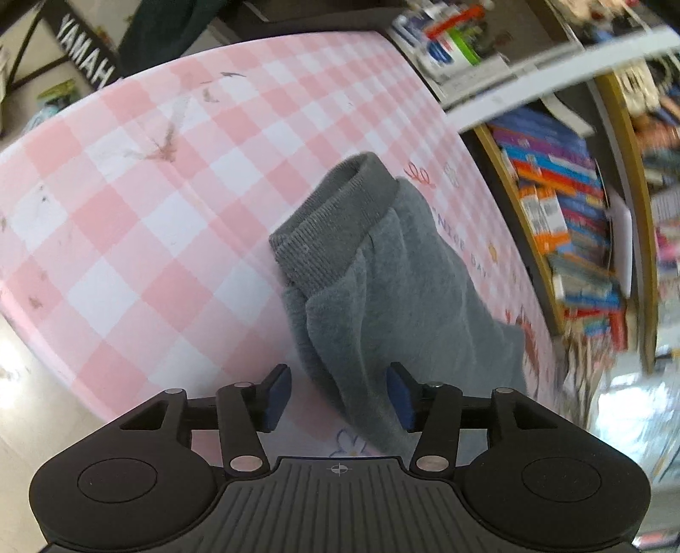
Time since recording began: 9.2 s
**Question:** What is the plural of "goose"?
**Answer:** Geese

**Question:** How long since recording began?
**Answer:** 9.2 s

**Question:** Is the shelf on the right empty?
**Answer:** No, it isn't.

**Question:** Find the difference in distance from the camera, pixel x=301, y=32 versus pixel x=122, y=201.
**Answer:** I'd say 0.128 m.

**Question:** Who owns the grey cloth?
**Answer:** The photo can't tell us who owns it.

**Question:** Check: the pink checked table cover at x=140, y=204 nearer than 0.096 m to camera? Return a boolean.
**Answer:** false

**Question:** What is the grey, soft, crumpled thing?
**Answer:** It's a bunched-up piece of grey fabric with a ribbed band, likely a garment.

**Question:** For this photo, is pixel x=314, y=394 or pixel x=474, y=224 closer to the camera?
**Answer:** Pixel x=314, y=394 is nearer the lens.

